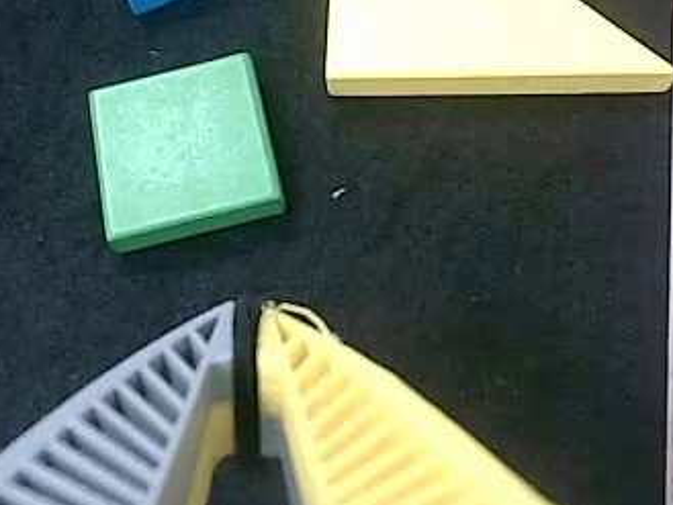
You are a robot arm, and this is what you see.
Question: Which has the lower depth value, pixel (162, 127) or pixel (352, 420)?
Answer: pixel (352, 420)

Question: I need to know: is pixel (381, 238) over 4 inches from the camera? Write 1 for yes and 0 for no.
Answer: 1

Question: need distance pixel (565, 5) to pixel (285, 277)
Answer: roughly 3.1 inches

Question: What depth would a depth sensor at the camera report for pixel (565, 5)?
Answer: roughly 7.5 inches

Question: I need to know: is pixel (346, 156) over 10 inches from the camera? Write 1 for yes and 0 for no.
Answer: 0

Question: What's the z-distance of pixel (99, 33) from the camera?
Answer: roughly 8.0 inches

Question: Let me know whether pixel (285, 277) is farther from the camera than 10 inches. Write 1 for yes and 0 for no.
Answer: 0

